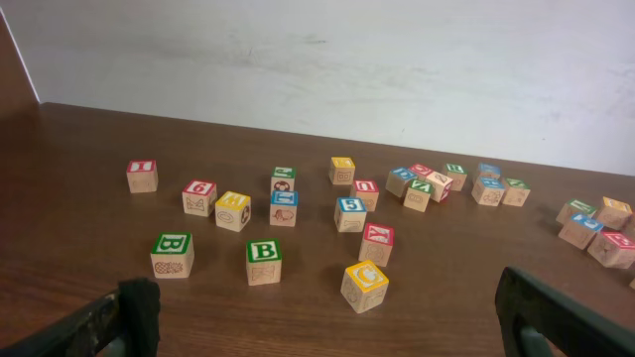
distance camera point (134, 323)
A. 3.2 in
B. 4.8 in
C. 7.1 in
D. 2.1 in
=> A
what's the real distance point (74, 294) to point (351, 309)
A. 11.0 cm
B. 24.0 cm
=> B
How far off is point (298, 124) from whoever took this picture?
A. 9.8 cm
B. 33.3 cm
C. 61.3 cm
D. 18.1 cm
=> C
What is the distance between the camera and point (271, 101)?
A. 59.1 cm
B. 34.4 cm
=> A
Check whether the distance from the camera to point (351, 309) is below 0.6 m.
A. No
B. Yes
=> B
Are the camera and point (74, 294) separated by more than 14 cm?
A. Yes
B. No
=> A
